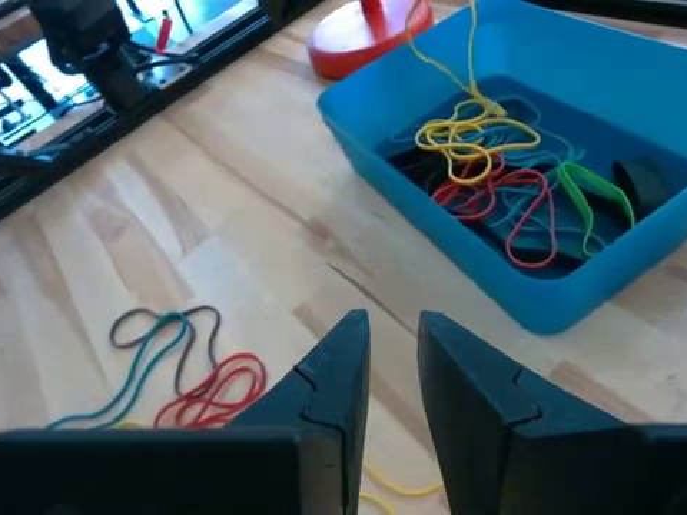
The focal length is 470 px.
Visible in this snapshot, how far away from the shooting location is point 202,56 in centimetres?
64.0

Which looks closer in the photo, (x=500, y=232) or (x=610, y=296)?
(x=610, y=296)

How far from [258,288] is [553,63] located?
0.293 m

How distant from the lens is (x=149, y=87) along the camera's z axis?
0.616m

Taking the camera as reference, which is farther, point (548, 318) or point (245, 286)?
point (245, 286)

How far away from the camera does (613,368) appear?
0.238 metres

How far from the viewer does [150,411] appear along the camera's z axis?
0.316 meters

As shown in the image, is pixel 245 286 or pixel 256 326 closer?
pixel 256 326

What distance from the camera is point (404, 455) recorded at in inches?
9.69

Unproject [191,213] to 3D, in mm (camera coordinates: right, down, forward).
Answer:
(-144, -41, 447)

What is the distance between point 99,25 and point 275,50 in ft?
0.678

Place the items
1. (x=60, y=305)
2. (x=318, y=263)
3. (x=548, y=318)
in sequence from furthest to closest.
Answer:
(x=60, y=305) > (x=318, y=263) > (x=548, y=318)

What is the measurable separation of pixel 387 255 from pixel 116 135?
0.441 meters

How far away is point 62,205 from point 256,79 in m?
0.272

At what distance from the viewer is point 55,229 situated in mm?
509

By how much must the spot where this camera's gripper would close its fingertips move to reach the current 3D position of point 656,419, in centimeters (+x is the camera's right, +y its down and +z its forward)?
(13.6, 6.0, 10.9)

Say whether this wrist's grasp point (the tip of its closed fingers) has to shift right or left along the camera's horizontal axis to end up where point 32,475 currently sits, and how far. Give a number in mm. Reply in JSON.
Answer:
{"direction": "left", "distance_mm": 37}

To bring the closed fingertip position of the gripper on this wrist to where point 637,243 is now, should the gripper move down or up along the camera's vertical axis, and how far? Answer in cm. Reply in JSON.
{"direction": "up", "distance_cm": 2.5}

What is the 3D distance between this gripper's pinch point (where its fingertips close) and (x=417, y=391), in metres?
0.170

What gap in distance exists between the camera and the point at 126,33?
57.0cm

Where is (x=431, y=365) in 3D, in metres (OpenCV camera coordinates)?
(0.018, 0.022, 0.094)

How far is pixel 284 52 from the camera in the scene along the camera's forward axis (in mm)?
609

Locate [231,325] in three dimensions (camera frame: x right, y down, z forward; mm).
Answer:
(-81, 49, 343)

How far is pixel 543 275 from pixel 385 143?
7.72 inches

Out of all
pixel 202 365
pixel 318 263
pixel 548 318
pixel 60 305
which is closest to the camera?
pixel 548 318

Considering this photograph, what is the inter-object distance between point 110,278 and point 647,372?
41.2 cm

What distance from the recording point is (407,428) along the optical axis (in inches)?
10.01
